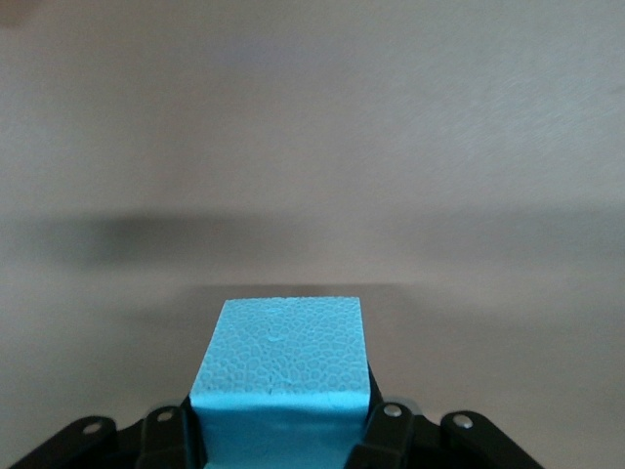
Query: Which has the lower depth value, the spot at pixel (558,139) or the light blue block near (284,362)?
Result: light blue block near (284,362)
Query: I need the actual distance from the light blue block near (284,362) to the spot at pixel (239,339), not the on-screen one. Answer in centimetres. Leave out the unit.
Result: 2.2
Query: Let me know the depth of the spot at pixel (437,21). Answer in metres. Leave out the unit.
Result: 0.195
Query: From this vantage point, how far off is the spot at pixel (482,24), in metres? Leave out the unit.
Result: 0.194
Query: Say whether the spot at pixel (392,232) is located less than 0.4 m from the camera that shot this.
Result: yes
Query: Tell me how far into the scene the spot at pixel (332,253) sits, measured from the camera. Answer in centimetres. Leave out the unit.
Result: 21.9
